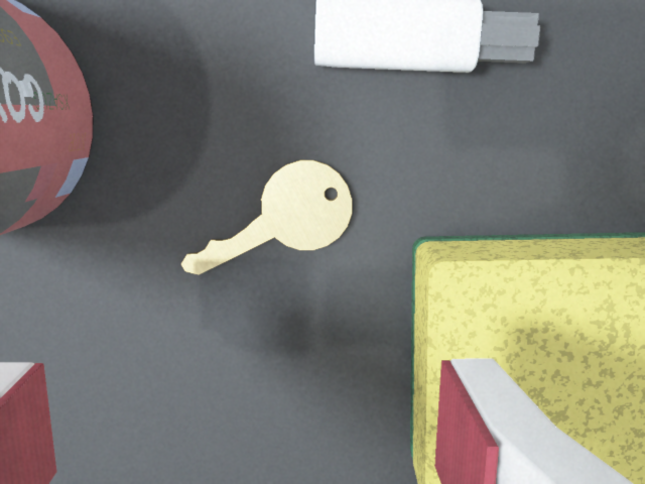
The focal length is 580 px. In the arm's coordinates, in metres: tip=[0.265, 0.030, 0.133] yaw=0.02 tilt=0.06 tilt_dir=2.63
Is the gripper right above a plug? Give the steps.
Plug: pixel (420, 34)
Going straight down, the gripper lands at: (280, 294)
Gap right in the image ≈ 0.036 m
Gap up in the image ≈ 0.072 m
Image right, in the arm's axes = (cos(yaw), sin(yaw)) = (cos(0.02), sin(0.02)) = (1.000, 0.020)
Image up, in the arm's axes = (-sin(yaw), cos(yaw)) = (-0.020, 1.000)
Move = gap right × image right + gap up × image up = 0.036 × (1.000, 0.020) + 0.072 × (-0.020, 1.000) = (0.035, 0.073) m
New position = tip + move = (0.265, 0.030) + (0.035, 0.073) = (0.300, 0.103) m
Distance to move = √(0.035² + 0.073²) = 0.081 m
Lined up (within 0.02 m)? 0.081 ≥ 0.02, so no
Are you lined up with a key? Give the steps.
Key: pixel (287, 215)
Going straight down, the gripper lands at: (280, 294)
Gap right in the image ≈ 0.002 m
Gap up in the image ≈ 0.024 m
Image right, in the arm's axes = (cos(yaw), sin(yaw)) = (cos(0.02), sin(0.02)) = (1.000, 0.020)
Image up, in the arm's axes = (-sin(yaw), cos(yaw)) = (-0.020, 1.000)
Move = gap right × image right + gap up × image up = 0.002 × (1.000, 0.020) + 0.024 × (-0.020, 1.000) = (0.002, 0.024) m
New position = tip + move = (0.265, 0.030) + (0.002, 0.024) = (0.267, 0.054) m
Distance to move = √(0.002² + 0.024²) = 0.024 m
Lined up (within 0.02 m)? 0.024 ≥ 0.02, so no
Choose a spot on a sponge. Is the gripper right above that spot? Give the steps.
Sponge: pixel (536, 333)
Going straight down, the gripper lands at: (280, 294)
Gap right in the image ≈ 0.065 m
Gap up in the image ≈ 0.001 m
Image right, in the arm's axes = (cos(yaw), sin(yaw)) = (cos(0.02), sin(0.02)) = (1.000, 0.020)
Image up, in the arm's axes = (-sin(yaw), cos(yaw)) = (-0.020, 1.000)
Move = gap right × image right + gap up × image up = 0.065 × (1.000, 0.020) + 0.001 × (-0.020, 1.000) = (0.065, 0.002) m
New position = tip + move = (0.265, 0.030) + (0.065, 0.002) = (0.330, 0.032) m
Distance to move = √(0.065² + 0.002²) = 0.065 m
Lined up (within 0.02 m)? 0.065 ≥ 0.02, so no
